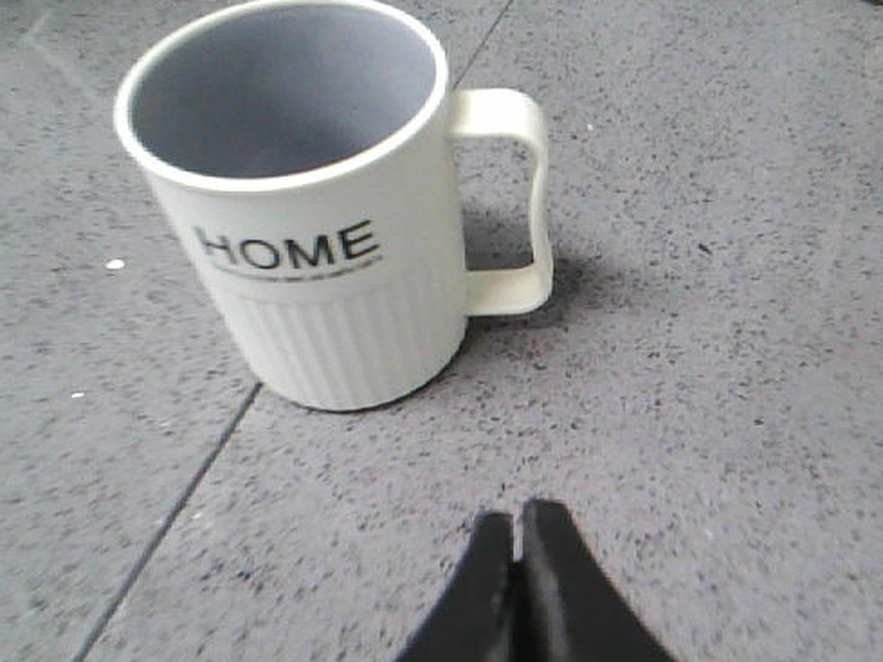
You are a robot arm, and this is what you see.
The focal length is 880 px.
> teleop here, will the cup fit between the pads at 40 mm open? Return a boolean.
false
> Please report the distance between the lens and the cup. I need it in millimeters.
Roughly 263 mm.
